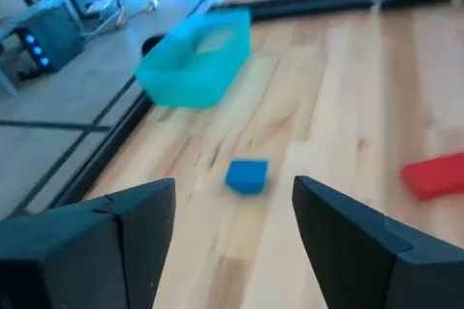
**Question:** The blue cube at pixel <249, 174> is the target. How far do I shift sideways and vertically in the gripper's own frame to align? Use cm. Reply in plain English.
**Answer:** Aligning the claw with the blue cube at pixel <249, 174> in the gripper's frame takes 3 centimeters right and 9 centimeters down.

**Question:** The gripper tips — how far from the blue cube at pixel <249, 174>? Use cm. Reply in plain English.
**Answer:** Distance from the claw tips to the blue cube at pixel <249, 174> is estimated at 20 centimeters.

